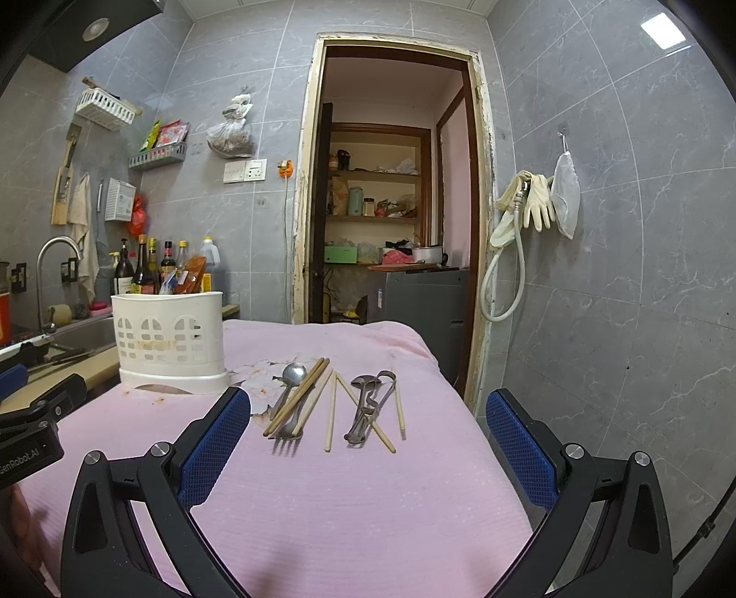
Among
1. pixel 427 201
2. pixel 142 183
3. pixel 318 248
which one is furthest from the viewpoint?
pixel 427 201

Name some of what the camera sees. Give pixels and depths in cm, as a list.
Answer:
- pink cloth (359,506): 16.9 cm
- spoon (293,375): 38.6 cm
- fork (285,430): 26.4 cm

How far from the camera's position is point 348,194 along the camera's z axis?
7.176ft

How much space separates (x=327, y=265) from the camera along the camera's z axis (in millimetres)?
2221

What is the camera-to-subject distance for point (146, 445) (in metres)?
0.188

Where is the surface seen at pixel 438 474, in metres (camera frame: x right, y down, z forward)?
(0.062, 0.140, 0.202)

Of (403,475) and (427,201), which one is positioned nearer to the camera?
(403,475)

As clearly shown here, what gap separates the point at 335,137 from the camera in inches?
82.76

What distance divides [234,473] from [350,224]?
2.222 meters

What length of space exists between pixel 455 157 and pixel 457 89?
0.508 meters

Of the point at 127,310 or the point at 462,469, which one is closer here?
the point at 462,469

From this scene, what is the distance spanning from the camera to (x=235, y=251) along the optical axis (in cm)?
94.6

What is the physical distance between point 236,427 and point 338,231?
2272mm

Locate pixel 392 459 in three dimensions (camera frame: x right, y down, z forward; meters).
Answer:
(0.024, 0.135, 0.226)

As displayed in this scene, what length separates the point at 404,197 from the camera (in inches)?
88.44

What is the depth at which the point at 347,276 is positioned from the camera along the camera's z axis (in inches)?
91.43

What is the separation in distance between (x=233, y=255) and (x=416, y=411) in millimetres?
892

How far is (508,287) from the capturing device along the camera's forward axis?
100.7 cm
